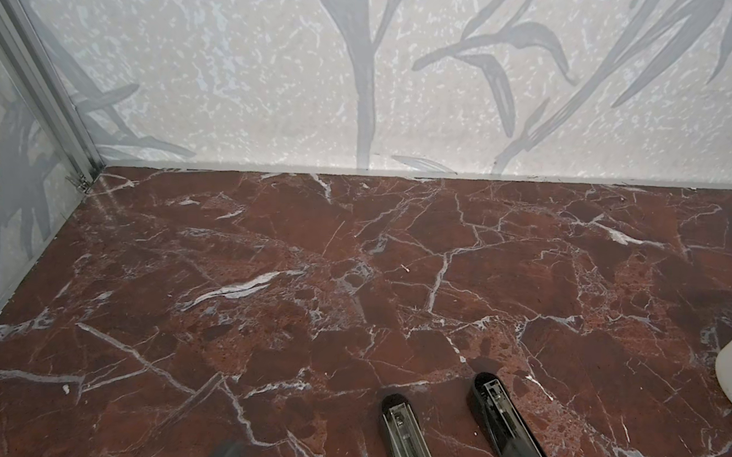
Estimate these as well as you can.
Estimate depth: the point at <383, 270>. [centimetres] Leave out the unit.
40.9
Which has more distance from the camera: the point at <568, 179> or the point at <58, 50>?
point at <568, 179>
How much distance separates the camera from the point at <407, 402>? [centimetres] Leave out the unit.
28.3
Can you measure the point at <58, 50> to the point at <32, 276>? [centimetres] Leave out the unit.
25.3
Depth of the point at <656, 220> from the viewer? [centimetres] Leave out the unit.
48.5
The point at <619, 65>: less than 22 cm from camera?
no
